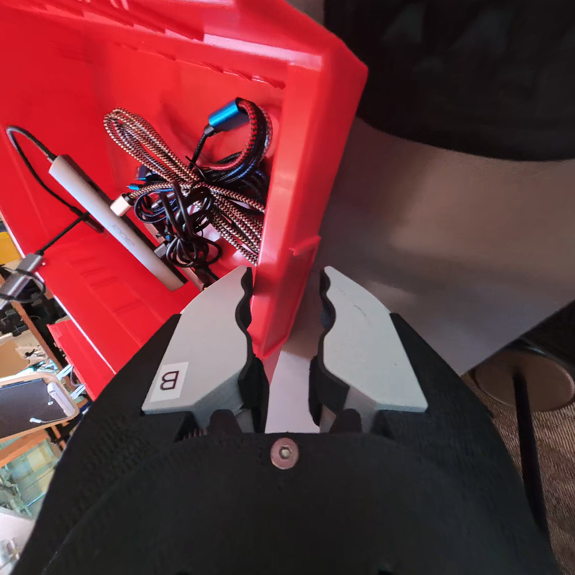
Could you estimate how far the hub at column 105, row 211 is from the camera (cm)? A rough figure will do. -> 18 cm
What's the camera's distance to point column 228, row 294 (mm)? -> 103 mm
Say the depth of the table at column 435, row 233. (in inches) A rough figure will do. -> 4 in
